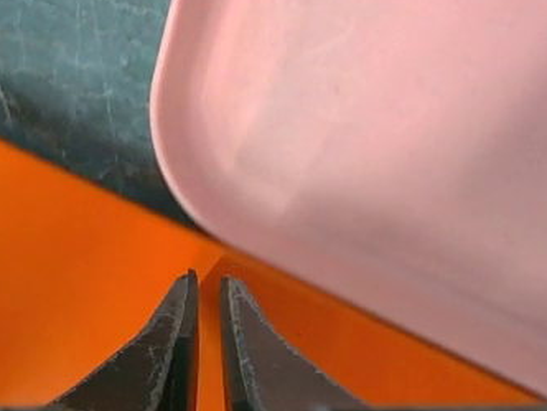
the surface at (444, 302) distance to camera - 158 millimetres
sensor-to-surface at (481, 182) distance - 150 millimetres
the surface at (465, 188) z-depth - 151 millimetres
